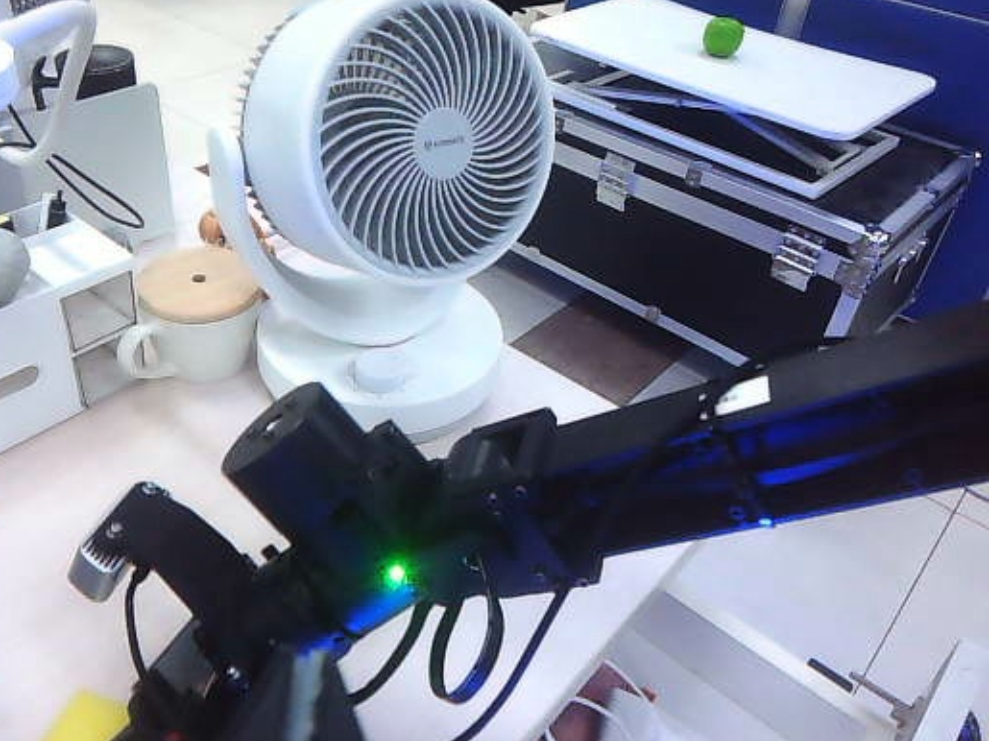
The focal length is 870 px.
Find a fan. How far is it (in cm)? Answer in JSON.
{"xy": [394, 152], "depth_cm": 56.4}
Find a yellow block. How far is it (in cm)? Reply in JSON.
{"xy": [91, 718], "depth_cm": 46.2}
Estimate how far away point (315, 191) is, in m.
0.541
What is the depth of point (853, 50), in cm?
193.3
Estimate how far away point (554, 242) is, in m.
2.079
